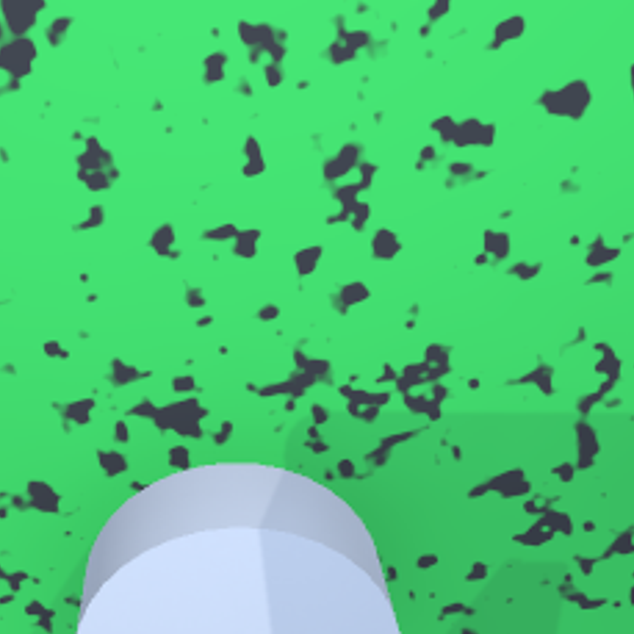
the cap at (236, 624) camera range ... 110 mm.
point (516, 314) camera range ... 113 mm.
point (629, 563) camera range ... 130 mm.
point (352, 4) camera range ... 96 mm.
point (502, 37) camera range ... 99 mm.
